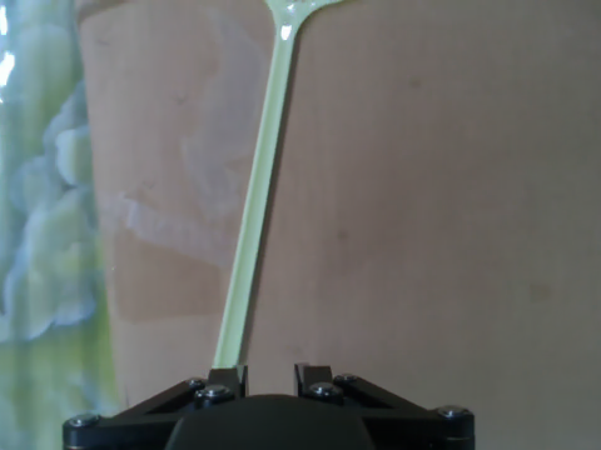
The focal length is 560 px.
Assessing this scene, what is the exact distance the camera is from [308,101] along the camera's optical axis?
31.2 cm

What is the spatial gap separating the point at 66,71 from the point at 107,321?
5.65 inches

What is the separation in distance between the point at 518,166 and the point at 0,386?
0.317 metres

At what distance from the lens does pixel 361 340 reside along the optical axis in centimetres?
31.6

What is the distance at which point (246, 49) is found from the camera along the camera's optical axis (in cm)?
31.0

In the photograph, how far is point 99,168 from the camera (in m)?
0.314

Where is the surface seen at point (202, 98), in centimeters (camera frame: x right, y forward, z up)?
(-5.4, 31.1, 7.0)

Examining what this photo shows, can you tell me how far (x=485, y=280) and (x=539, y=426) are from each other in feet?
0.279

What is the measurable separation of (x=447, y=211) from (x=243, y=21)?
153 millimetres

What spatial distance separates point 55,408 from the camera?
0.322 meters

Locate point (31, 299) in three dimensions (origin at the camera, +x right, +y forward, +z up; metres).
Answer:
(-0.154, 0.320, -0.043)

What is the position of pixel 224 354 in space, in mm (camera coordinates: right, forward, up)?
(-42, 315, -72)

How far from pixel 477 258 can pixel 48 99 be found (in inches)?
10.07

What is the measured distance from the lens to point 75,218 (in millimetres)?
318

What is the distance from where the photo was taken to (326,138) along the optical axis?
313 mm

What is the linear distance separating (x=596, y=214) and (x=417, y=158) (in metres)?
0.101

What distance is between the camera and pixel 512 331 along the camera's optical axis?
0.315 metres

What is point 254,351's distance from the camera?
1.038 ft
